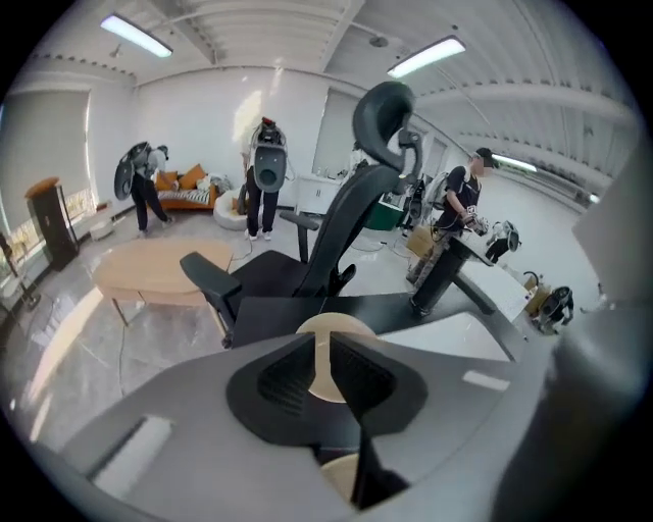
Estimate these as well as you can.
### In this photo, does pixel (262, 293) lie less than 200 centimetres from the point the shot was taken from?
yes

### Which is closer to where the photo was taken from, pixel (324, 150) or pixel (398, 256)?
pixel (398, 256)

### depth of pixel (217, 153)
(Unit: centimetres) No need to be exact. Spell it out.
two hundred twenty-eight centimetres

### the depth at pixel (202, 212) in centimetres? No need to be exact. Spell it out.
two hundred thirty-seven centimetres

